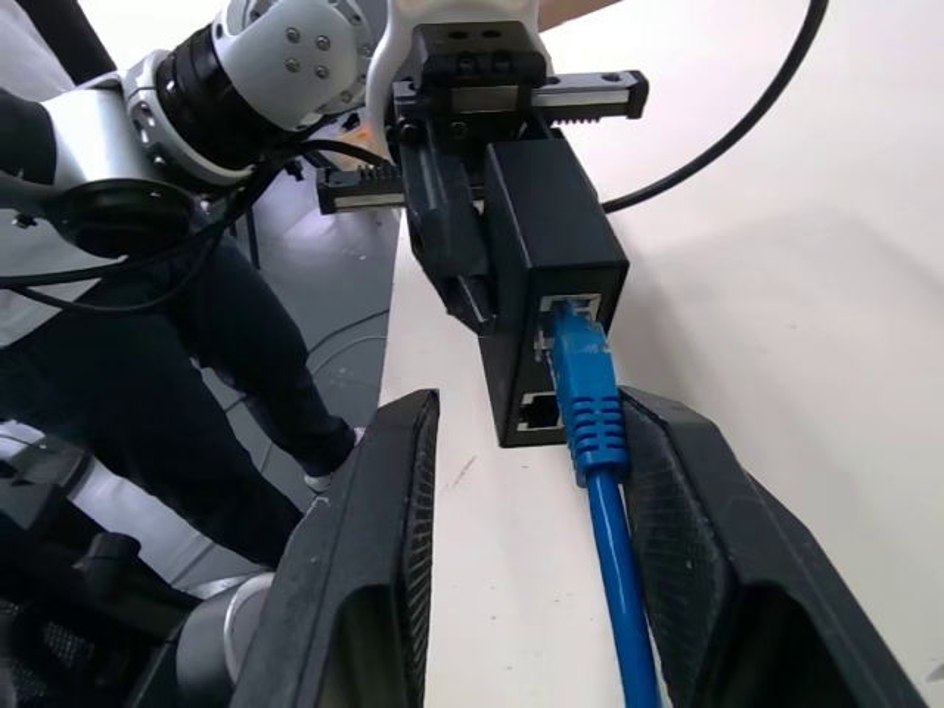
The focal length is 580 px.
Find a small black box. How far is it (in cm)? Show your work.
Location: (555, 250)
Endpoints: (496, 291), (618, 295)
Size in pixels = √((618 − 496)² + (295 − 291)²) = 122 px
True size ≈ 2.6 cm
Depth = focal length × true size ÷ size in pixels = 580 × 2.6 ÷ 122 = 12.4 cm
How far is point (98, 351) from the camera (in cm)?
57.4
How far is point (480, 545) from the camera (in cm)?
21.3
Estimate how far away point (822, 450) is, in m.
0.194
